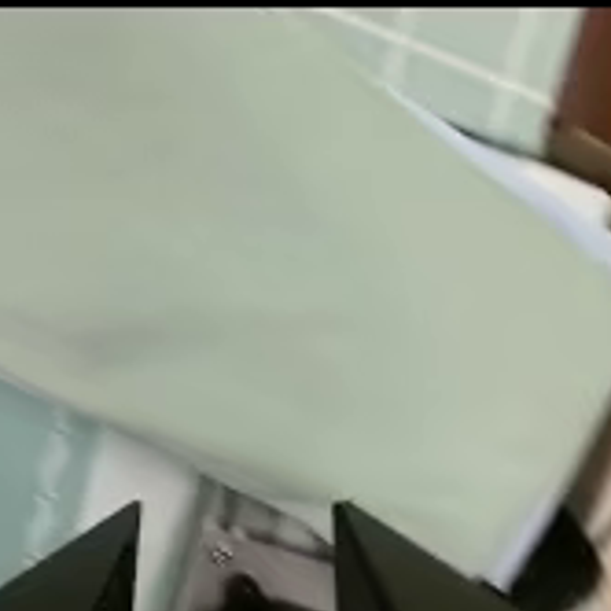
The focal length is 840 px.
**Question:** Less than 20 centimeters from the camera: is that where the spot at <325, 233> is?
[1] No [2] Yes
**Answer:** 1

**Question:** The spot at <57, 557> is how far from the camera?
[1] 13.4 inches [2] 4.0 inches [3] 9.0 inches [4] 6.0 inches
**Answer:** 4

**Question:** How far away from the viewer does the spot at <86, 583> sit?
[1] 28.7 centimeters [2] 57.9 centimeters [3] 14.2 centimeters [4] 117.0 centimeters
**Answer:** 3

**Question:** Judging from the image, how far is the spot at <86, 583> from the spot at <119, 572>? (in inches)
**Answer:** 0.8 inches.

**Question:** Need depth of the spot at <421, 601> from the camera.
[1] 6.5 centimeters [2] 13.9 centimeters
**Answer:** 2

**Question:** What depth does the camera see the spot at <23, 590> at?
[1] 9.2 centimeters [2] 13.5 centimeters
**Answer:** 2

